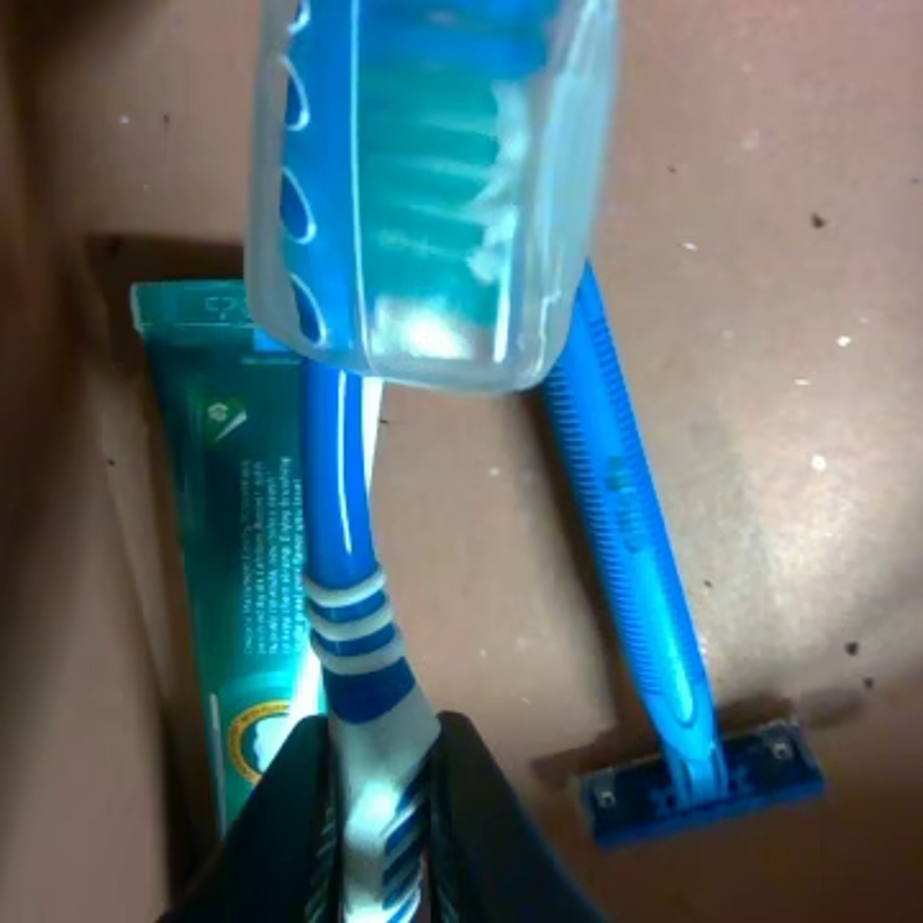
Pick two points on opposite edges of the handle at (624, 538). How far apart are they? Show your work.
True size ≈ 1.1 cm
Edges: (592, 548), (664, 528)
Size in the image = √((664 - 592)² + (548 - 528)²) = 75 px
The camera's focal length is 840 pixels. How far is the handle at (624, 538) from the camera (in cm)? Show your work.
Distance = focal length · true size / size in the image = 840 · 1.1 / 75 = 12.3 cm
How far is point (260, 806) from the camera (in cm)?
7.1
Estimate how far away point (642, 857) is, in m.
0.164
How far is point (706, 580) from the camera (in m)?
0.137
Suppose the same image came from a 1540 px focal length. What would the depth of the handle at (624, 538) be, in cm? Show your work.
Distance = focal length · true size / size in the image = 1540 · 1.1 / 75 = 22.6 cm
